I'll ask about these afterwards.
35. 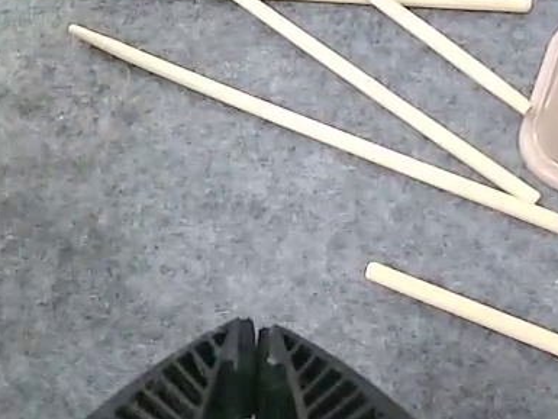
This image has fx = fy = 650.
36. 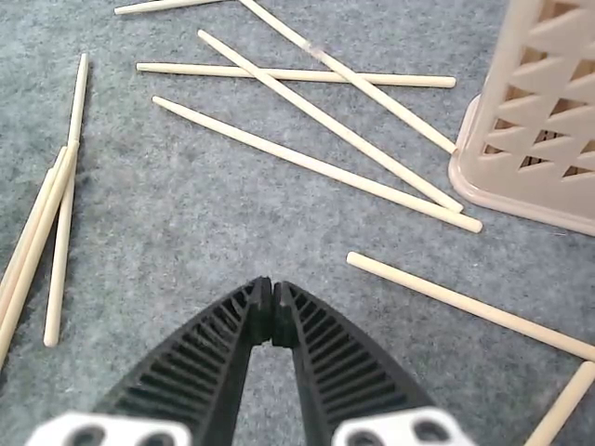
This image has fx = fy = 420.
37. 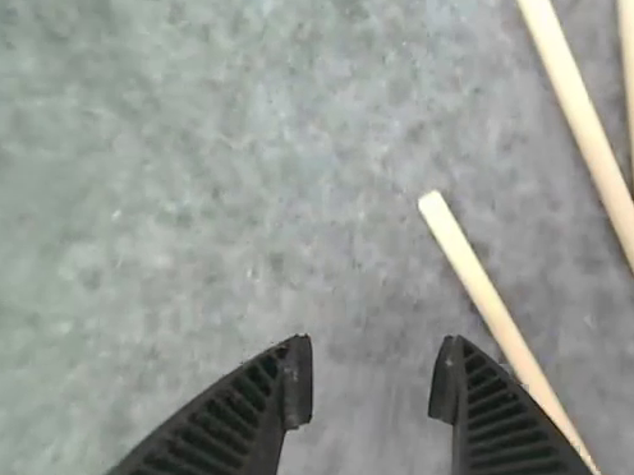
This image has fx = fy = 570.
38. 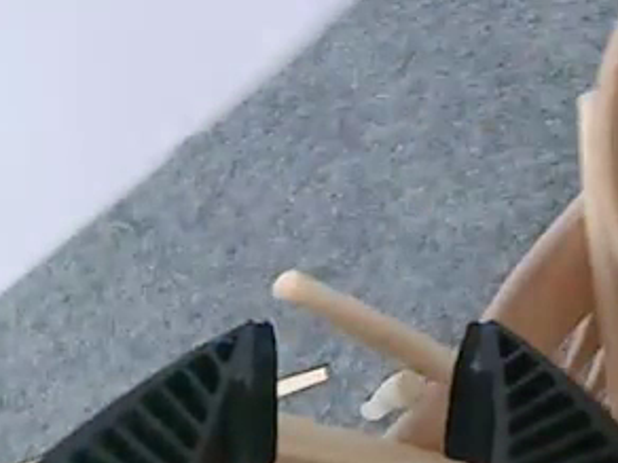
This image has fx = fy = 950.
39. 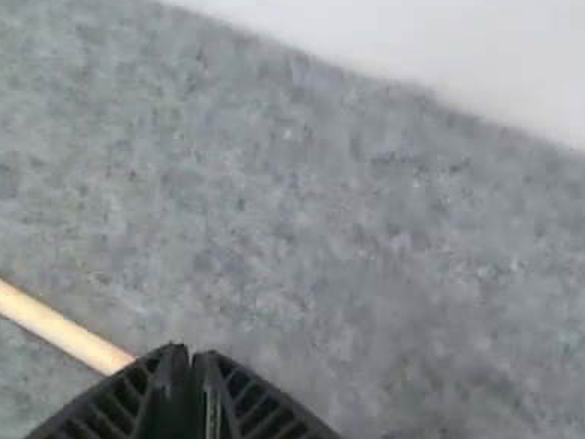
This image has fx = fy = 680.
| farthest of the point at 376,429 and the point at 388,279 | point at 388,279 |
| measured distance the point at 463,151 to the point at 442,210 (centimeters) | 2.2 |
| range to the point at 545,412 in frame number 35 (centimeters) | 16.9 |
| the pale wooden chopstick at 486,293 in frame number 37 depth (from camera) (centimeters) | 13.5 |
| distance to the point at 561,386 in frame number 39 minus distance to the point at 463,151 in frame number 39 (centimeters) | -3.5 |
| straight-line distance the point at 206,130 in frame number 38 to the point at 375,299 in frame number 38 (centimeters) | 11.7 |
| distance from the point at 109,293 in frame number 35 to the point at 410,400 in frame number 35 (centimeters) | 9.8 |
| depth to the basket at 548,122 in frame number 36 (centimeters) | 14.4 |
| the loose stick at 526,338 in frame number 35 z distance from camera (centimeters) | 17.7 |
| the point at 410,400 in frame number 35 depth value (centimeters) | 17.6 |
